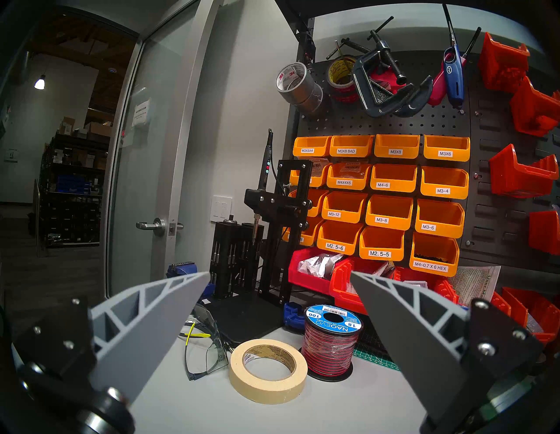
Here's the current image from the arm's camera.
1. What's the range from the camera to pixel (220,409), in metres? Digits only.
0.22
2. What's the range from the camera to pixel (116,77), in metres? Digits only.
3.53
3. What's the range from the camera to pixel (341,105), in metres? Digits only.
0.57
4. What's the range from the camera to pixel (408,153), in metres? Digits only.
0.42
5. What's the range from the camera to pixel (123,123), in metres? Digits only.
1.36
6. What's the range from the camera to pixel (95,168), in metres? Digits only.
3.02
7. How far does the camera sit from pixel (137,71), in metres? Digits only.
1.33
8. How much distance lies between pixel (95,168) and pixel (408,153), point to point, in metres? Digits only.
4.24
